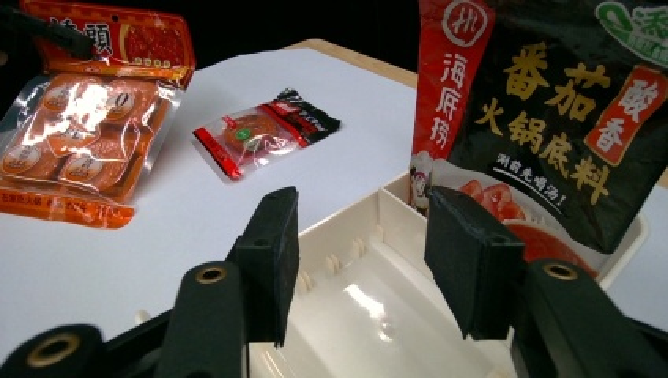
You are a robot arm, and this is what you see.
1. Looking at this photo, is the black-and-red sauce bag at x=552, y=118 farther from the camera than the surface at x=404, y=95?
No.
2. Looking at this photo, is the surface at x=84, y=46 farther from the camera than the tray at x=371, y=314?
Yes.
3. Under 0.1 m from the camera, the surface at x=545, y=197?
No.
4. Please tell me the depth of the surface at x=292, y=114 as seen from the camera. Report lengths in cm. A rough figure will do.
43 cm.
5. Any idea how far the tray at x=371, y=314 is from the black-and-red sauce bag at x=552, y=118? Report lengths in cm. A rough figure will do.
16 cm.
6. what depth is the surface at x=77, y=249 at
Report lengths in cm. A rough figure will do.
30 cm.
